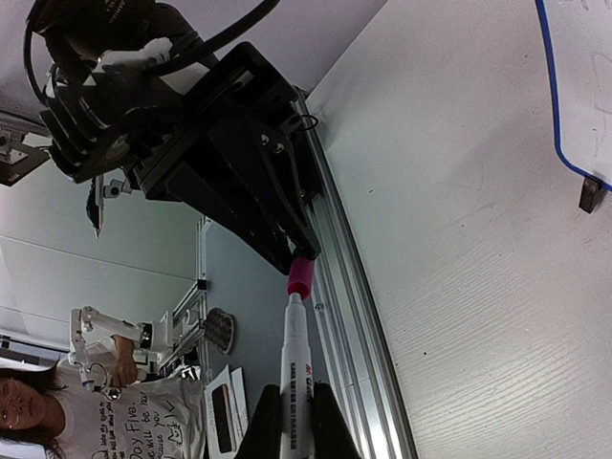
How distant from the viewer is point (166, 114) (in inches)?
4.33

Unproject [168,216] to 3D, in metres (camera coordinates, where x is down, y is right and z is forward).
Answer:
(-0.068, -0.672, 1.609)

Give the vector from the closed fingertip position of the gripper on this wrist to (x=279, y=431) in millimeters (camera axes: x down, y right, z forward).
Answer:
(-1, -7, -22)

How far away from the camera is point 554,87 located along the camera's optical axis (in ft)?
0.584

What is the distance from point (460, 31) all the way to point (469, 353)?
1.339ft

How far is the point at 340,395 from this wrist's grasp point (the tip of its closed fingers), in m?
0.342

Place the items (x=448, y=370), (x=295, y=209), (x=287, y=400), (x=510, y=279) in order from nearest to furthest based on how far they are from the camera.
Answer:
(x=287, y=400), (x=295, y=209), (x=510, y=279), (x=448, y=370)

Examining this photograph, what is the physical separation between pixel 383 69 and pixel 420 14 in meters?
0.116

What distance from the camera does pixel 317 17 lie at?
543 mm

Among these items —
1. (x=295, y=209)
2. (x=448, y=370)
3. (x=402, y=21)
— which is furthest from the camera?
(x=402, y=21)

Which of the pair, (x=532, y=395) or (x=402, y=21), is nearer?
(x=532, y=395)

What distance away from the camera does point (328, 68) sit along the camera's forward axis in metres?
0.642

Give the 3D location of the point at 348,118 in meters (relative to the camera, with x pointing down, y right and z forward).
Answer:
(-0.191, 0.085, 0.538)

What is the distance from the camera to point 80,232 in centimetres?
155.2

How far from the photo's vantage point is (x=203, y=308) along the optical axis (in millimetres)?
868

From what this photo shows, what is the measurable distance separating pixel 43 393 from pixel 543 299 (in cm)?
106.4

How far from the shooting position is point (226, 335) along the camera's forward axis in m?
0.687

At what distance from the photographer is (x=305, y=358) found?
10.3 centimetres

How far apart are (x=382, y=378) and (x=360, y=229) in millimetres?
205

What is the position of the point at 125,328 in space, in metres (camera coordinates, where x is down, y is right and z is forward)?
(0.303, -0.532, 0.885)

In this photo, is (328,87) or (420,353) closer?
(420,353)

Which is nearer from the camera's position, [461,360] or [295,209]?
[295,209]

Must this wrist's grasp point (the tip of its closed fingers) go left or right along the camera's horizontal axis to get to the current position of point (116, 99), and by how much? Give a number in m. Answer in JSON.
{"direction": "left", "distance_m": 0.055}

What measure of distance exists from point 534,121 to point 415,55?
23.1 cm

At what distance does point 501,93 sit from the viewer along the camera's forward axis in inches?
11.87

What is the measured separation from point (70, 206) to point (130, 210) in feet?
1.093

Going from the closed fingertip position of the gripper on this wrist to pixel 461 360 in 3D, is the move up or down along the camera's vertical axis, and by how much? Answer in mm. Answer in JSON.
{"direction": "down", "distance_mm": 80}
